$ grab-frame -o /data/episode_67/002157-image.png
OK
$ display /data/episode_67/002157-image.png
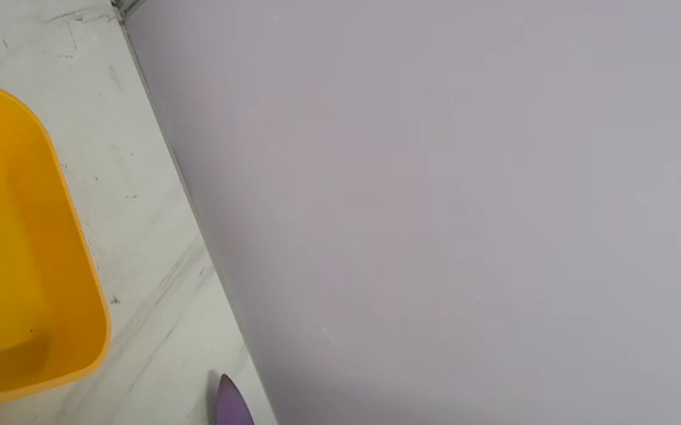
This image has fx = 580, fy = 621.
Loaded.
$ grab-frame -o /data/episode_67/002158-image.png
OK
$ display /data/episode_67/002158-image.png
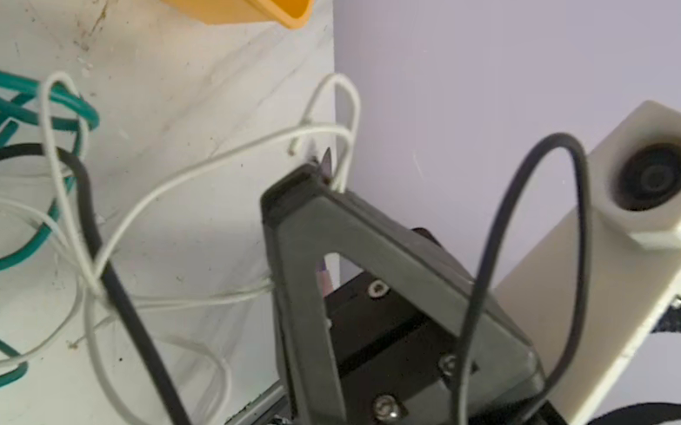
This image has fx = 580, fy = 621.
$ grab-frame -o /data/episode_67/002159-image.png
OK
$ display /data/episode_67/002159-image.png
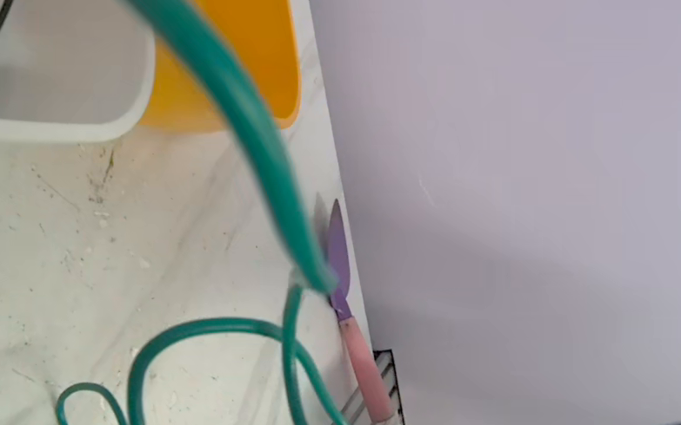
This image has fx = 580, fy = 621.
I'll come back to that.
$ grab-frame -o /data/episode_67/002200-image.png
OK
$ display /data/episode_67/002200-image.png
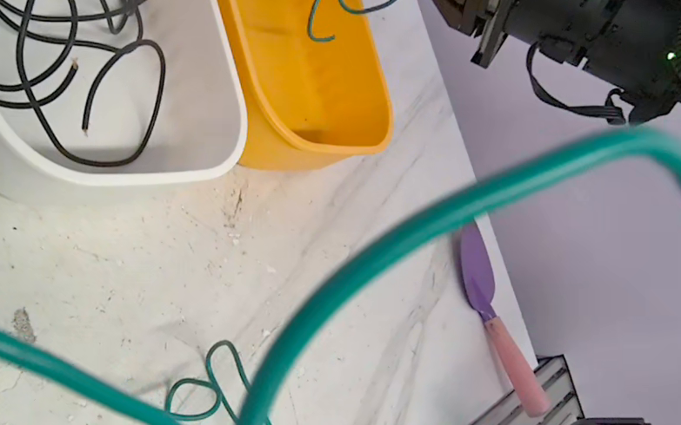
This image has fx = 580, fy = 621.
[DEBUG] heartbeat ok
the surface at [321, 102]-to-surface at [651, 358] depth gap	21.0 centimetres.
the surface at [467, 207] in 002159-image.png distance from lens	72.7 centimetres.
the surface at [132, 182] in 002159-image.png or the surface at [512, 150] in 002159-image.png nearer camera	The surface at [132, 182] in 002159-image.png.
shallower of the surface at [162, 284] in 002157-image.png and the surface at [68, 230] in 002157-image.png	The surface at [68, 230] in 002157-image.png.
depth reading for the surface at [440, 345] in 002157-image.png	72.3 centimetres.
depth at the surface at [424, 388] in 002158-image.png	15.8 centimetres.
